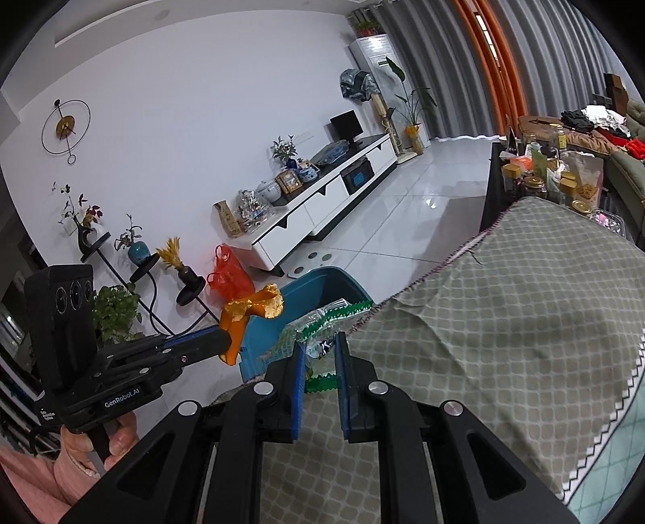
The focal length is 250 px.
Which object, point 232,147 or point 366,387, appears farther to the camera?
point 232,147

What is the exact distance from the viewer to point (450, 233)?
134.1 centimetres

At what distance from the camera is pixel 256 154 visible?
5.721 ft

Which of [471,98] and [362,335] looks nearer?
[362,335]

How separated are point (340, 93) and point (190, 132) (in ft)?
5.968

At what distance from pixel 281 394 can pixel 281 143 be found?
2.115 m

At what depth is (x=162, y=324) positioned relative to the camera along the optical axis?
1361mm

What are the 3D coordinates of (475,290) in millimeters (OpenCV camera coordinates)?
(132, 10, 178)

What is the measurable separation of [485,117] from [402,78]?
3.858ft

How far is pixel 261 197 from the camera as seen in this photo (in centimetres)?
174.8

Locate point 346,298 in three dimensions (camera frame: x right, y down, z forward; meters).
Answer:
(0.042, 0.032, 0.382)

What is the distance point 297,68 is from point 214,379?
2.762 meters

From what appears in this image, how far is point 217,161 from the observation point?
5.051 feet

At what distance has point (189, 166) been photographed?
4.598 ft

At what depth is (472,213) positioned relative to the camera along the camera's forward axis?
1.392 m

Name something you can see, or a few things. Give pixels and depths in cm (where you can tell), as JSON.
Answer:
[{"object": "peel", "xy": [254, 310], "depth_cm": 16.7}, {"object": "bin", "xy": [323, 285], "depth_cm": 42.2}, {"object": "clear green-edged plastic wrapper", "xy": [317, 322]}]

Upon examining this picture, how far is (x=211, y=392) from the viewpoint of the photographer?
1.204 m
